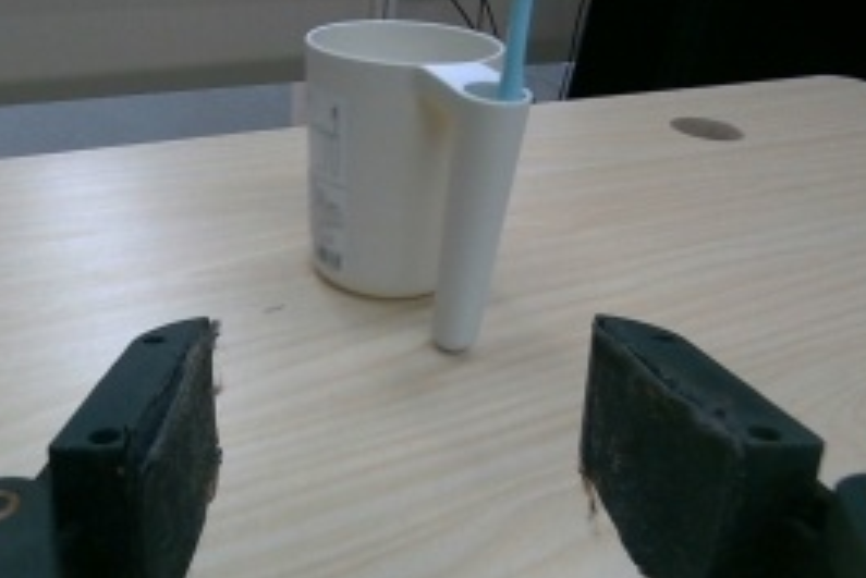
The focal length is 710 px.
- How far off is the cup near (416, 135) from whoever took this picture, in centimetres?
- About 25.1 centimetres
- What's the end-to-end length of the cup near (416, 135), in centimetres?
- About 11.6 centimetres
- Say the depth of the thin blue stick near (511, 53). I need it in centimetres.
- About 21.1 centimetres
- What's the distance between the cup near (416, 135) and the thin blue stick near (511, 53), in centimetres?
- About 4.9 centimetres
